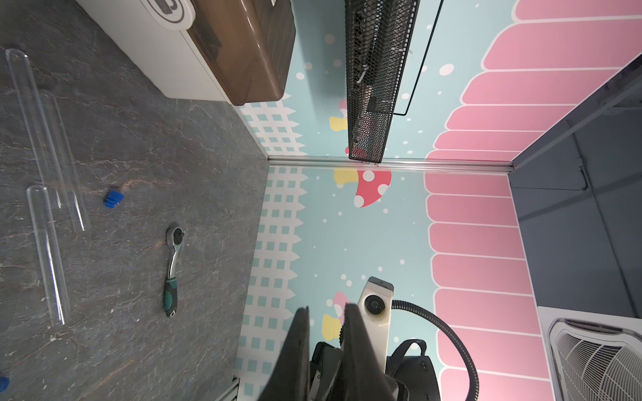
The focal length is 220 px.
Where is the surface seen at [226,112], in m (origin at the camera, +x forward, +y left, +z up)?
(0.592, 0.257, 0.203)

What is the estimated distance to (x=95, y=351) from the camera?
0.30 m

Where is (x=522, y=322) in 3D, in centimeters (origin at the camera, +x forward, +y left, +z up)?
(69.4, -61.5, -37.2)

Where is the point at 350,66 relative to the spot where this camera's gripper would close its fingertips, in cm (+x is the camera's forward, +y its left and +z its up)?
(23.7, -3.9, 22.8)

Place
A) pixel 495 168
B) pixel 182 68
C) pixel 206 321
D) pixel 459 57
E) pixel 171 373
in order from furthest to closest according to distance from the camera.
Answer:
pixel 495 168 > pixel 206 321 > pixel 459 57 > pixel 171 373 > pixel 182 68

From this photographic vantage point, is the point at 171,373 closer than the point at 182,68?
No

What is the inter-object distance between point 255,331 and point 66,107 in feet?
2.38

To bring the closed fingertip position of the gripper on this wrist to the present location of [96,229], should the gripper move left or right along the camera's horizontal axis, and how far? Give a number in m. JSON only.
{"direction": "left", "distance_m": 0.301}

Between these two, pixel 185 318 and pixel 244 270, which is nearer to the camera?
pixel 185 318

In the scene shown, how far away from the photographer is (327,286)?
783 millimetres

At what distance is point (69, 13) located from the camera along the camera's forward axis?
0.851 ft

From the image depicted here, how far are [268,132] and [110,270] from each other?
1.926 ft

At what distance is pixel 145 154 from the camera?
0.36 metres

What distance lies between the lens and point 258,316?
2.529 ft

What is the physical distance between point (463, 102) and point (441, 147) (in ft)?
0.68

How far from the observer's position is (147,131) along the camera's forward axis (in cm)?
36.5

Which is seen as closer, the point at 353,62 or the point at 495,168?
the point at 353,62

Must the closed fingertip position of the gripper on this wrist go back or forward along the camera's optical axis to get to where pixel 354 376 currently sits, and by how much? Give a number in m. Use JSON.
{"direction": "back", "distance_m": 0.035}

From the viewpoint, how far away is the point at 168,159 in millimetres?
407

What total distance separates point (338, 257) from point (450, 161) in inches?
21.81

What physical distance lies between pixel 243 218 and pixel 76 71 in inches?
19.17

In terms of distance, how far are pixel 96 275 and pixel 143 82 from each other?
273 millimetres

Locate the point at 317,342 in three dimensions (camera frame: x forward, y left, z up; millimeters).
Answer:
(73, 2, -45)

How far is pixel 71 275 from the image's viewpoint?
0.890 ft

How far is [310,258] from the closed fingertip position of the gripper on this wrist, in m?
0.75

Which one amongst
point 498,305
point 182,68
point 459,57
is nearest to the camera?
point 182,68

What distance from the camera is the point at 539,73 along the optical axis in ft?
1.71
